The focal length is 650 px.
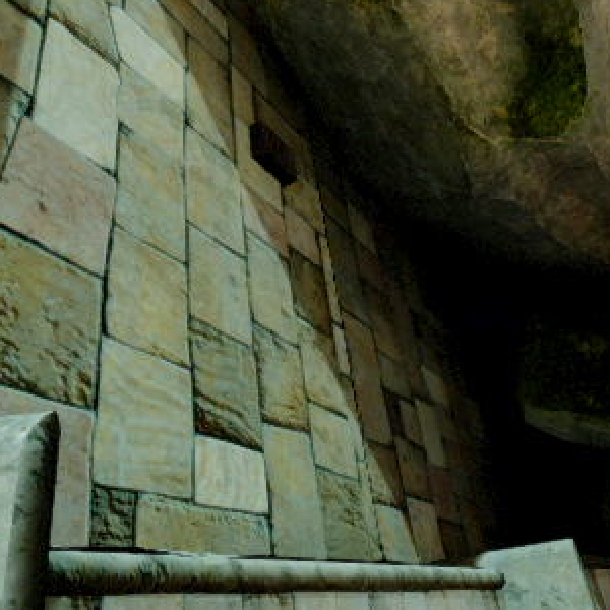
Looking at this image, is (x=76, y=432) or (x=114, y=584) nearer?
(x=114, y=584)

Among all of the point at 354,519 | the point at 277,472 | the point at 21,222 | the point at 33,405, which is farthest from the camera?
the point at 354,519

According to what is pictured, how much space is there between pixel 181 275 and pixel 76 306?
0.86m

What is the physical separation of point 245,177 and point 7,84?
211 centimetres

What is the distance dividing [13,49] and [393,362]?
170 inches

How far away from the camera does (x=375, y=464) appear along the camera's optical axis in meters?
5.17

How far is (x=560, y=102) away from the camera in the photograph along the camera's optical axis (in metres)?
4.38

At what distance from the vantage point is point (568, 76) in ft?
14.4

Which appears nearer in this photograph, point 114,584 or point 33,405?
point 114,584

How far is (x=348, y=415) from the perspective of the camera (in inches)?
200

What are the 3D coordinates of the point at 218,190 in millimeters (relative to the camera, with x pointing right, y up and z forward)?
(-593, 818, 4489)

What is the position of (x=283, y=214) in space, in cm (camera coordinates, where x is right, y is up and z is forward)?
(-17, 77, 532)

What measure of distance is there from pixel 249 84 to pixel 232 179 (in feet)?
4.55

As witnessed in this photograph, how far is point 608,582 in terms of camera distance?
5409mm

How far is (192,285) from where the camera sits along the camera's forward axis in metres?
3.84

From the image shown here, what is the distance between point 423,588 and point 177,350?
167 cm

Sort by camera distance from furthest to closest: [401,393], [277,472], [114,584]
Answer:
[401,393]
[277,472]
[114,584]

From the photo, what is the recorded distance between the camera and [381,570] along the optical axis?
296 cm

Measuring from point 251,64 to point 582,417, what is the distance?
4.56 m

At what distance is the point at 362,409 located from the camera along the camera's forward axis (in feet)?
17.5

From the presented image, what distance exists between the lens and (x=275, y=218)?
5.15 metres

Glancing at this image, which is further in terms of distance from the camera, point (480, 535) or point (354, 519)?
point (480, 535)

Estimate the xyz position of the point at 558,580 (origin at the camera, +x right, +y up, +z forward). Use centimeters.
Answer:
(164, -172, 442)
